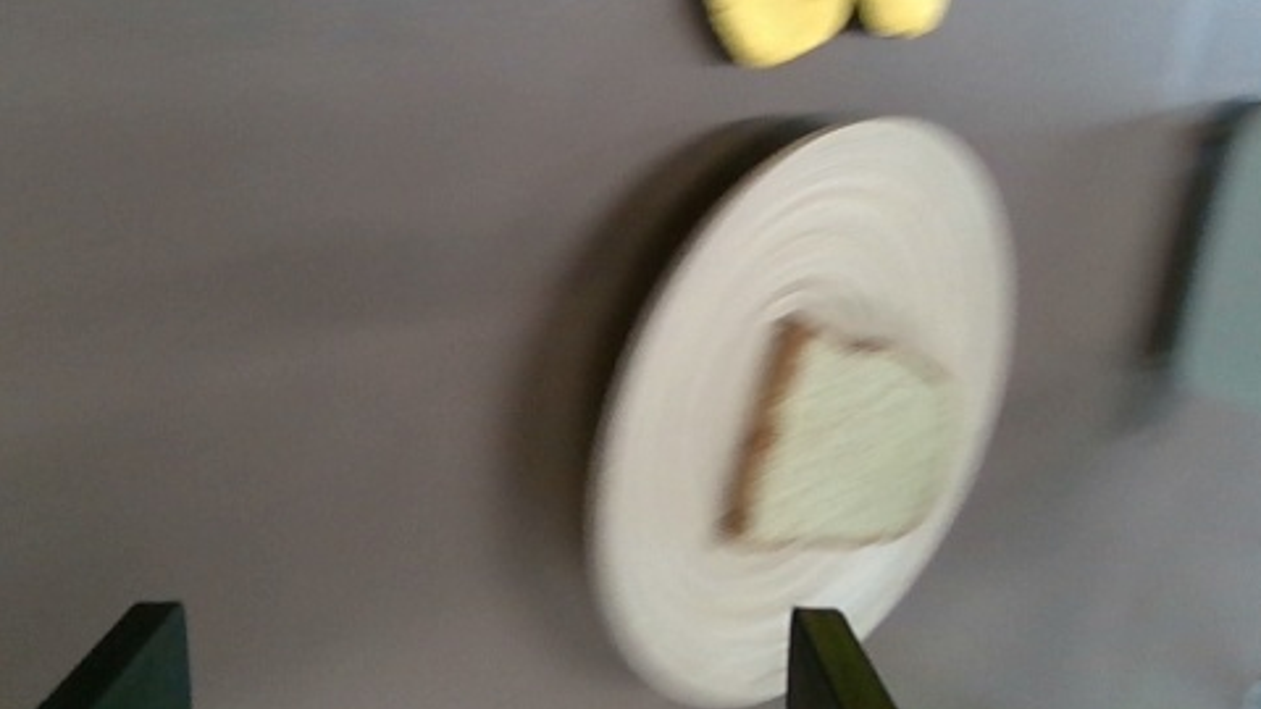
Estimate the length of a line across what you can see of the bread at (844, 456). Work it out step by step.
Real span ≈ 10.9 cm
Edge pixels: (822, 541), (875, 343)
Span in pixels = √((875 − 822)² + (541 − 343)²) = 205 px
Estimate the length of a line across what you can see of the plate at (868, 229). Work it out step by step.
Real span ≈ 30.3 cm
Edge pixels: (660, 692), (942, 129)
Span in pixels = √((942 − 660)² + (692 − 129)²) = 630 px
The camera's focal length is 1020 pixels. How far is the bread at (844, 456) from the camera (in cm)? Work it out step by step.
Depth = focal length × real span / span in pixels = 1020 × 10.9 / 205 = 54.2 cm
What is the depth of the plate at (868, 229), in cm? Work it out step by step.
Depth = focal length × real span / span in pixels = 1020 × 30.3 / 630 = 49.1 cm
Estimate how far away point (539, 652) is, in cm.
47.9
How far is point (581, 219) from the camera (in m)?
0.426
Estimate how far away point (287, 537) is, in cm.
38.1
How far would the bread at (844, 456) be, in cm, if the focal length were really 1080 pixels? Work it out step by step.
Depth = focal length × real span / span in pixels = 1080 × 10.9 / 205 = 57.4 cm
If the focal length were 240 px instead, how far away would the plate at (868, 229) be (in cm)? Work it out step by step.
Depth = focal length × real span / span in pixels = 240 × 30.3 / 630 = 11.5 cm
